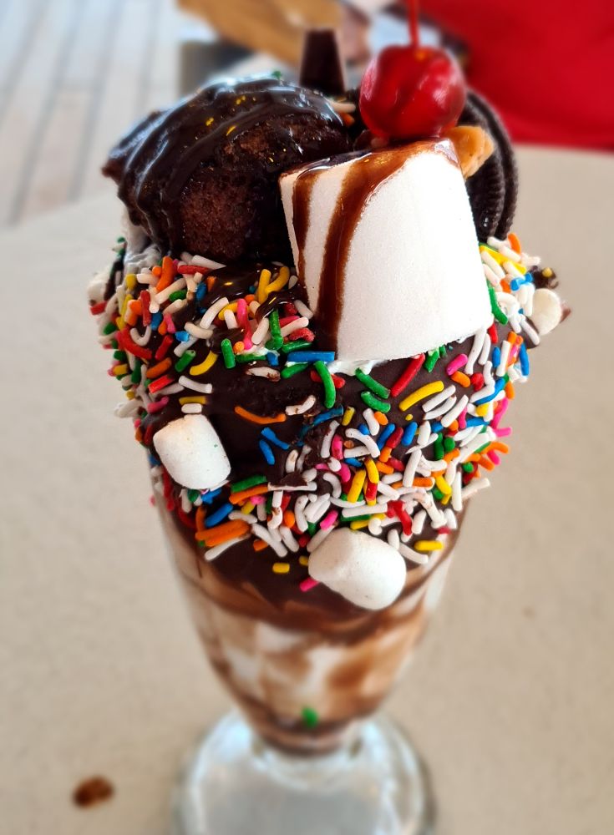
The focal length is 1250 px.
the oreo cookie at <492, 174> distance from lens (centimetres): 31
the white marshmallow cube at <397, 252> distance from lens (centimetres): 27
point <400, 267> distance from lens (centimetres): 27
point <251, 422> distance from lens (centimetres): 29
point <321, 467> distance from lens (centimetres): 29
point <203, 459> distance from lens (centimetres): 29
